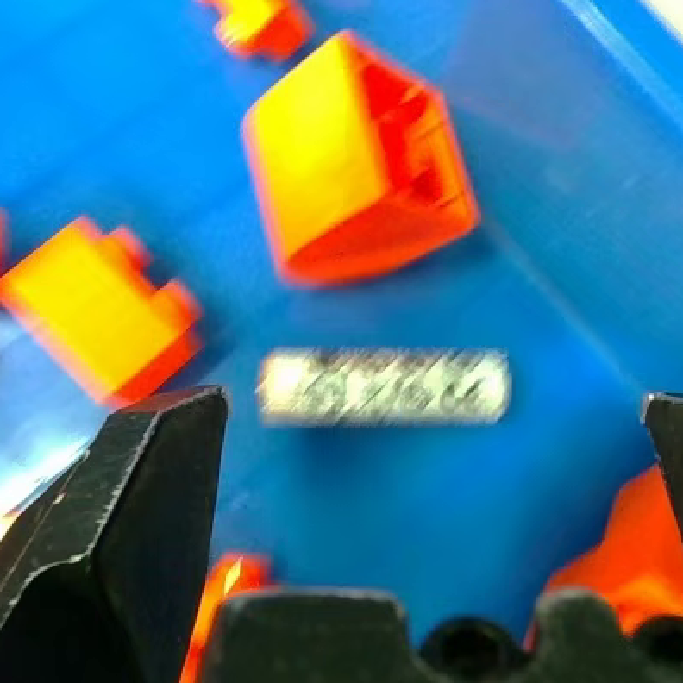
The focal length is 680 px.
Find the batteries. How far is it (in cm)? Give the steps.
Pixel: (383, 387)
Edges: (257, 388), (511, 388)
Size in pixels = 511 - 257 = 254 px
Actual size ~ 5.1 cm
Depth = focal length * actual size / size in pixels = 680 * 5.1 / 254 = 13.7 cm
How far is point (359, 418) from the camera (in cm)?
13.8
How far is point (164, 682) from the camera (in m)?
0.07
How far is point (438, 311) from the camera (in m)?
0.15
